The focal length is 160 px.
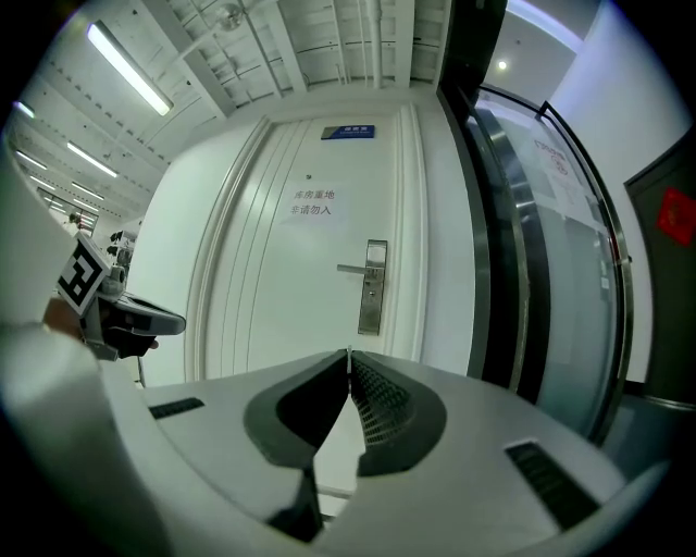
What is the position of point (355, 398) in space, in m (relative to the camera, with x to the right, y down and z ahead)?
(0.003, 0.083, 0.095)

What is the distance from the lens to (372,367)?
82 mm

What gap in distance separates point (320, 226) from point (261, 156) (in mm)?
718

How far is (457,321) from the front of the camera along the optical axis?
0.491 m

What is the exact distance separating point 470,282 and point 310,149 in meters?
1.012

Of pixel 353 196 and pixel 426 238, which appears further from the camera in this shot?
pixel 353 196

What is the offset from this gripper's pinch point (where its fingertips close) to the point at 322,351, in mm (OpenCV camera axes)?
(-92, 223, 444)

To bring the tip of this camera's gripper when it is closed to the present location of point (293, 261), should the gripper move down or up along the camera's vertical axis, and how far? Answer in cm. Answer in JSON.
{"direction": "up", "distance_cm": 10.5}

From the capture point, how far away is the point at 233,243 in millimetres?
703

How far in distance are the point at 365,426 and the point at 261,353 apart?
0.650m

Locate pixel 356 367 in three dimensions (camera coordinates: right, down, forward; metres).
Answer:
(0.004, 0.058, 0.094)

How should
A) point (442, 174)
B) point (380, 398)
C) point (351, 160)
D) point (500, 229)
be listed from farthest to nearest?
1. point (351, 160)
2. point (442, 174)
3. point (500, 229)
4. point (380, 398)

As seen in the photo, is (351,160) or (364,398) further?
(351,160)

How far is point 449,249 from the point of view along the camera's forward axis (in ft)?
1.782

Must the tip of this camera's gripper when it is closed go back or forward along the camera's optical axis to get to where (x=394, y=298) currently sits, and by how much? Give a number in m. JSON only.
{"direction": "forward", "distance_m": 0.426}

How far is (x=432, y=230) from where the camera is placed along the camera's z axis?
1.844 feet

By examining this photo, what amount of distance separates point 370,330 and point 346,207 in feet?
1.627

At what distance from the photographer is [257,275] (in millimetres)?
648

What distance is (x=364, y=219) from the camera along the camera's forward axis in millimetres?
640

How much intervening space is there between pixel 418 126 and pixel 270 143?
0.915 metres

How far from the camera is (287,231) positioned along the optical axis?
0.673 m

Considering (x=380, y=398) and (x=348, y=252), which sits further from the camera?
(x=348, y=252)

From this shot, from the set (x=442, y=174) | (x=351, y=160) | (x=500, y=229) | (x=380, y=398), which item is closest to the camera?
(x=380, y=398)

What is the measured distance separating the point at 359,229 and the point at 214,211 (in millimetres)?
795

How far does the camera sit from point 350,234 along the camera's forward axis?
0.633m

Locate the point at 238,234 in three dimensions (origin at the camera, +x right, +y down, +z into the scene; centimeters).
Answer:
(-54.9, -19.8, 70.9)

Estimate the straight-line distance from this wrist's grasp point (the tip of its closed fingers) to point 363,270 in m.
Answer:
0.473
